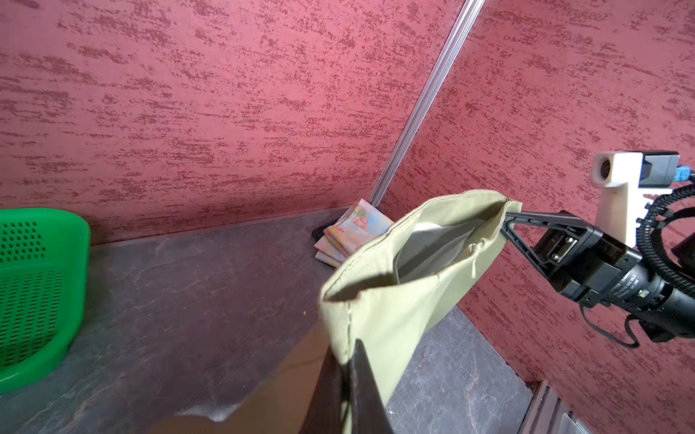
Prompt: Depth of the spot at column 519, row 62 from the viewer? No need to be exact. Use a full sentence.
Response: Looking through the camera, the spot at column 519, row 62 is about 61 cm away.

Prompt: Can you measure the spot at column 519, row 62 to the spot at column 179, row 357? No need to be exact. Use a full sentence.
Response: Measured in 3D, the distance from the spot at column 519, row 62 to the spot at column 179, row 357 is 94 cm.

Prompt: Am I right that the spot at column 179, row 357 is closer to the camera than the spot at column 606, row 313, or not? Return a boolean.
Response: True

